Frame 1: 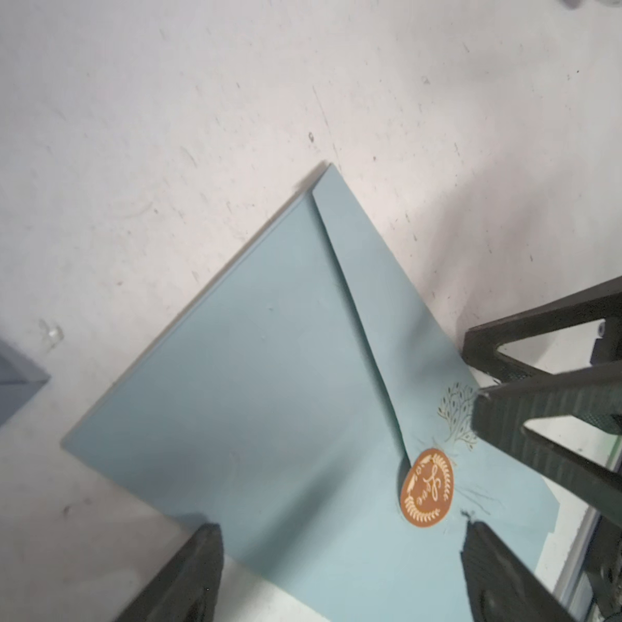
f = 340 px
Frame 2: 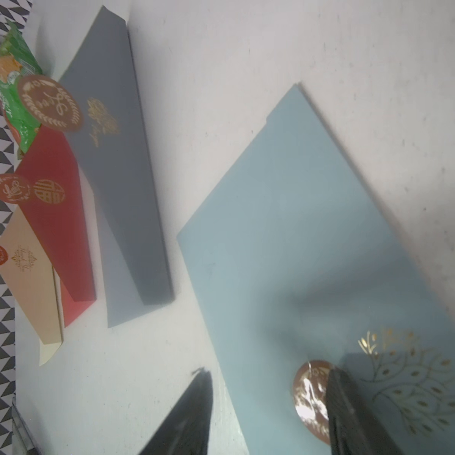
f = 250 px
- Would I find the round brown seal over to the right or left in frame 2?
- left
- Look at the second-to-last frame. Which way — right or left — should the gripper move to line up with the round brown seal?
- right
